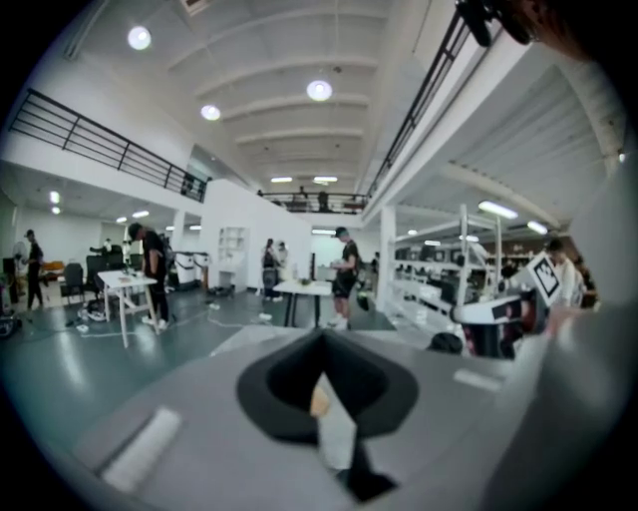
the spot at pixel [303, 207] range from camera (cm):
579
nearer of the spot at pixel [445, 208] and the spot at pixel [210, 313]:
spot at pixel [210, 313]
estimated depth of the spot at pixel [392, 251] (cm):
297
